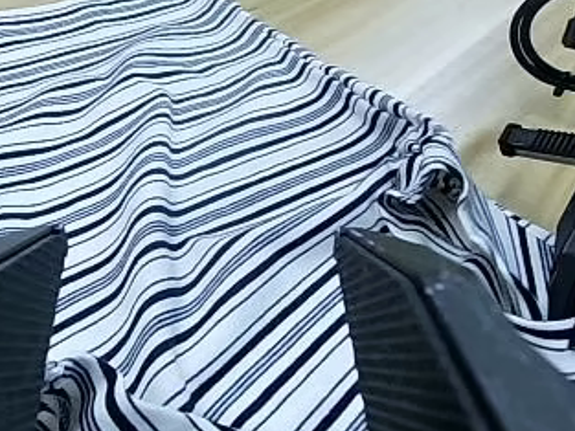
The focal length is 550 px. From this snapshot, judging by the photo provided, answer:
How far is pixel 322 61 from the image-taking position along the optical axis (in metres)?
0.344

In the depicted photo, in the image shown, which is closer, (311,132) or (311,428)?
(311,428)

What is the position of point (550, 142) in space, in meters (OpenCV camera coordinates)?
(0.114, -0.033, 0.263)

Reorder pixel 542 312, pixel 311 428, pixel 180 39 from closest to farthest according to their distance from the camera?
pixel 311 428
pixel 542 312
pixel 180 39

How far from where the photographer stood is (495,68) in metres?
0.387

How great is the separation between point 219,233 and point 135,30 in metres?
0.165

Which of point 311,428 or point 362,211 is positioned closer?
point 311,428

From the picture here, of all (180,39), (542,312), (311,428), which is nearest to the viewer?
(311,428)

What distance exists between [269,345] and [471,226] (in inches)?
4.43

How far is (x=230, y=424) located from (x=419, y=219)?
0.132 metres

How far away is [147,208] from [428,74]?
21.7cm

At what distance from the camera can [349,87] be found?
328 mm

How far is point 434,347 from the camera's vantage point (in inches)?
2.61

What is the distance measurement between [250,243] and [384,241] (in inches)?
5.63

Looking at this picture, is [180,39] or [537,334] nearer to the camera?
[537,334]

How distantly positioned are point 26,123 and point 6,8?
0.110 m

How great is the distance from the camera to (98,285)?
0.198 m

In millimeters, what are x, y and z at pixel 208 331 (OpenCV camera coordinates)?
(-28, 41, 196)

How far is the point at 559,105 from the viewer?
0.370 meters

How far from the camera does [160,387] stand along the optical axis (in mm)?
175

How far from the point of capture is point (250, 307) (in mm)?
209

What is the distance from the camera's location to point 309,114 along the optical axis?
30.4 cm

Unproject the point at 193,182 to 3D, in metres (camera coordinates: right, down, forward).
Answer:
(-0.043, -0.015, 0.248)
